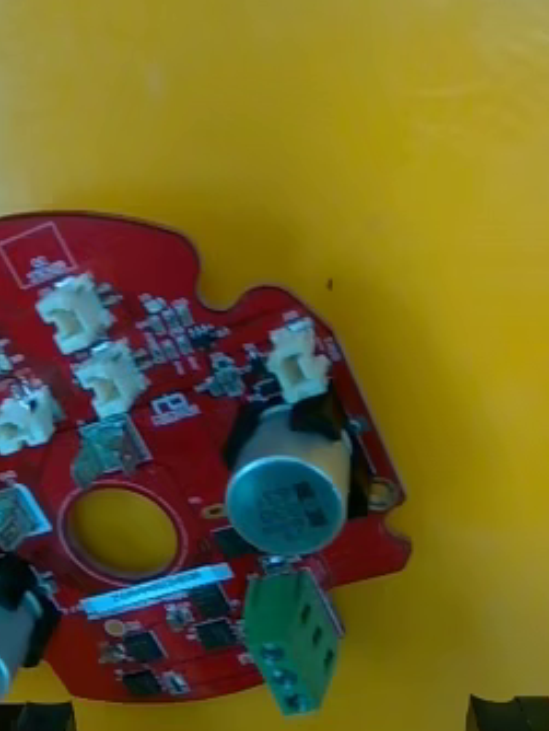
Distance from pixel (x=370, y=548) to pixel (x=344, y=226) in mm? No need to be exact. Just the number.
50
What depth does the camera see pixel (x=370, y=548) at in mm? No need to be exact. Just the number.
135
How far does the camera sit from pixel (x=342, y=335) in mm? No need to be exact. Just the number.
130
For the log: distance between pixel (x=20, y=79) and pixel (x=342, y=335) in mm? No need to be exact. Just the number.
62
